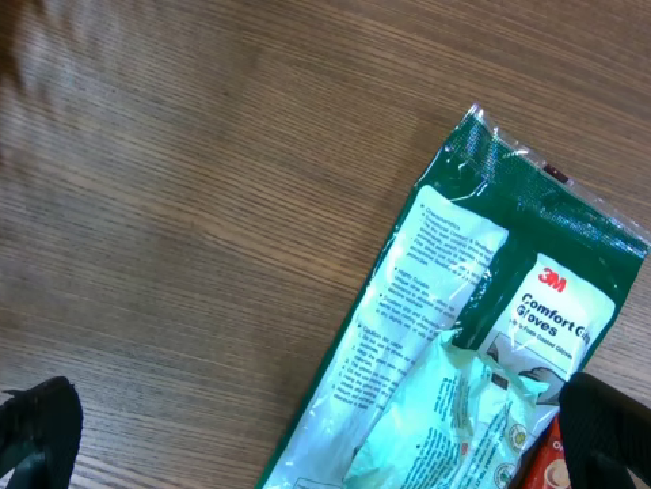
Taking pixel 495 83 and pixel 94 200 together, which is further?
pixel 495 83

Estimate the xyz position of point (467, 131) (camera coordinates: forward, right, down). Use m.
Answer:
(0.224, 0.072, -0.058)

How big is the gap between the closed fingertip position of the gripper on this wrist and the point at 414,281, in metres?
0.135

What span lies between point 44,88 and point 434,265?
8.26 inches

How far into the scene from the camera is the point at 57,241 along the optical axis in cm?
21.6

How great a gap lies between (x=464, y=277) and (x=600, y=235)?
0.082m

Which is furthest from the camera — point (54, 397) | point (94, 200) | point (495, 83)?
point (495, 83)

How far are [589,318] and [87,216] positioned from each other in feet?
0.874

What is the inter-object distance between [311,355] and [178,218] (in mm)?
98

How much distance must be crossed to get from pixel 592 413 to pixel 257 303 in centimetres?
17.1

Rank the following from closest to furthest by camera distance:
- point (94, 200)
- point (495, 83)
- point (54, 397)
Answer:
point (54, 397) < point (94, 200) < point (495, 83)

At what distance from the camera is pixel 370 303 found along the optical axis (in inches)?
8.65

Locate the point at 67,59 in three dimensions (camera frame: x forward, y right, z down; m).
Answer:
(0.213, -0.125, -0.090)

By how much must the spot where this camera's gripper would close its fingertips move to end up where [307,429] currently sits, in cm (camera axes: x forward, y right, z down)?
(12.2, -0.9, 5.8)

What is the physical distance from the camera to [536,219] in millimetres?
230

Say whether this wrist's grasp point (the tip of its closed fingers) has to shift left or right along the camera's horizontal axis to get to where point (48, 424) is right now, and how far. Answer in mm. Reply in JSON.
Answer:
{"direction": "left", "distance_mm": 50}

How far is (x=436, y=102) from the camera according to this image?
236 millimetres

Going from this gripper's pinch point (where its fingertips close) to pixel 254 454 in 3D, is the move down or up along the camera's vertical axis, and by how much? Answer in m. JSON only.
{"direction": "down", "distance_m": 0.076}

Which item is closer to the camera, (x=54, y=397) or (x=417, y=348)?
(x=54, y=397)

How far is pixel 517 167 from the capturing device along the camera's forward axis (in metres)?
0.228

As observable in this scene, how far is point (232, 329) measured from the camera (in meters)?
0.227

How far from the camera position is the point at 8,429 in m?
0.068

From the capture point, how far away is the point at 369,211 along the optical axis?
0.766ft

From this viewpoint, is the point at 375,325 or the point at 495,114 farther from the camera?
the point at 495,114

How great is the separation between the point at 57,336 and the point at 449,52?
250mm

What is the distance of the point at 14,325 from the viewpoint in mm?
215

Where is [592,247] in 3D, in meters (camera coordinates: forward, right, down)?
(0.236, 0.145, 0.002)
